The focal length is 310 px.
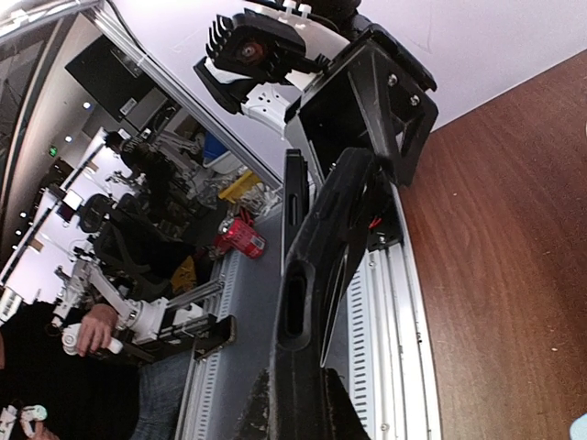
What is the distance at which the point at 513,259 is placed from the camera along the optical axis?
35.6 centimetres

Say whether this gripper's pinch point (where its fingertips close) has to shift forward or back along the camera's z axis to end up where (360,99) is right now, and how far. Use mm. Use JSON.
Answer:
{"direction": "forward", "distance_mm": 64}

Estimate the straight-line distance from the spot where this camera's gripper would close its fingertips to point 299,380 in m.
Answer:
0.034

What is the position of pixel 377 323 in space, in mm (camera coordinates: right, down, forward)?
(122, 162, 449)

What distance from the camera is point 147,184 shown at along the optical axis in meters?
3.337

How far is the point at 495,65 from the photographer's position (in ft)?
1.751

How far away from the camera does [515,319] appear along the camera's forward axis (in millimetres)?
309

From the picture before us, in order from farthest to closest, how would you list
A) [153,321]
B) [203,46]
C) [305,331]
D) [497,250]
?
[153,321] > [203,46] > [497,250] > [305,331]

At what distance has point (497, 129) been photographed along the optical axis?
1.640 ft

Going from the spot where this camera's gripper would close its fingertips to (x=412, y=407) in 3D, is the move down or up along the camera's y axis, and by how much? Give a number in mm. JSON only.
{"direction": "down", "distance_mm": 189}

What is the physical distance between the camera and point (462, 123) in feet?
1.896

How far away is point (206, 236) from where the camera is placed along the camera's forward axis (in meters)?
3.135

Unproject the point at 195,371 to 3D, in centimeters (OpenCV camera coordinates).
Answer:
(-24.5, 37.0, 65.8)

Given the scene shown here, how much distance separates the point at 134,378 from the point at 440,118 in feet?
3.828

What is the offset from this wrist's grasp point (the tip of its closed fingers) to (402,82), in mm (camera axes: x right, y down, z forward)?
(60, -134, 73)

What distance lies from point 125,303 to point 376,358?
785 mm

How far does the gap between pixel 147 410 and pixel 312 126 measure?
3.113 feet

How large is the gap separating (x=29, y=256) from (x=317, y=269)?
3.527 meters

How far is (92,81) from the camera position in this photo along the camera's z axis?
616mm

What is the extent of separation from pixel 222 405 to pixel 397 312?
1.299 feet

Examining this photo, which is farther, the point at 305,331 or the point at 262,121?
the point at 262,121

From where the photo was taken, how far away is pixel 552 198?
0.354 m

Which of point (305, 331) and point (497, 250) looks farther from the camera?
point (497, 250)

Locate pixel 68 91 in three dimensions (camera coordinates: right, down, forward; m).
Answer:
(-3.272, -1.802, 3.345)

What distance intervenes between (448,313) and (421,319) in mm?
40

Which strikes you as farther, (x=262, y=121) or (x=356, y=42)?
(x=262, y=121)

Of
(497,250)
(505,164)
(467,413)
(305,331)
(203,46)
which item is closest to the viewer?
(305,331)
